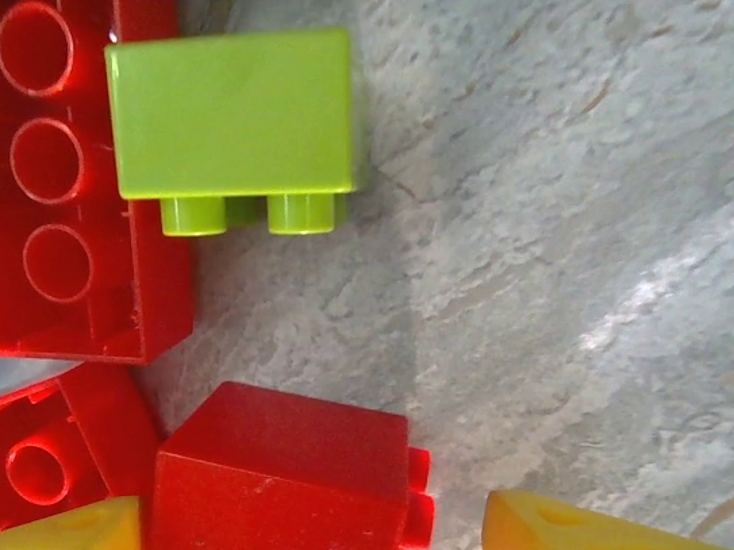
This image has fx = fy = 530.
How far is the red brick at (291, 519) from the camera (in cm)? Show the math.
True span ≈ 3.9 cm
Edge pixels: (150, 504), (406, 532)
Span in the image = √((406 − 150)² + (532 − 504)²) = 258 px
Depth = focal length × true span / span in the image = 530 × 3.9 / 258 = 8.0 cm
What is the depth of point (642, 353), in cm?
9.3
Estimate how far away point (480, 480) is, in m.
0.104
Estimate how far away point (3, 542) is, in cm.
7.3
